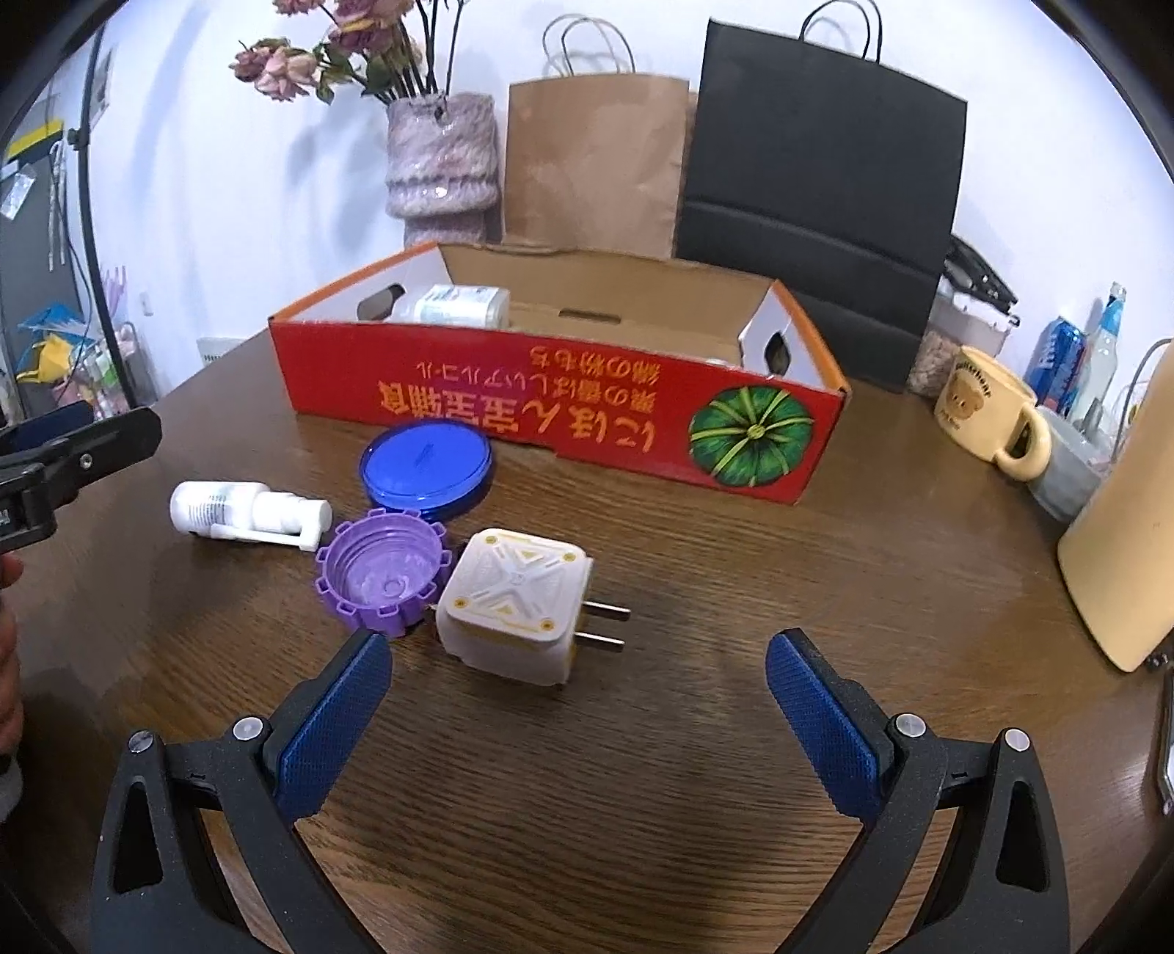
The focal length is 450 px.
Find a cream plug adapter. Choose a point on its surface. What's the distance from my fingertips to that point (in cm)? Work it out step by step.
Where the fingertips would meet: pixel (584, 621), depth ≈ 12.9 cm
Cream plug adapter: pixel (518, 613), depth ≈ 12.9 cm
Forward = object depth - fingertip depth = 12.9 - 12.9 = 0.0 cm
Right of the fingertips ≈ -1.9 cm
Down from the fingertips ≈ -0.2 cm
Straight-line distance = √(forward² + right² + down²) = √(0.0² + (-1.9)² + (-0.2)²) = 1.9 cm
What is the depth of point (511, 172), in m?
0.408
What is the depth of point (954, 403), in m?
0.298
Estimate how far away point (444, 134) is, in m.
0.333
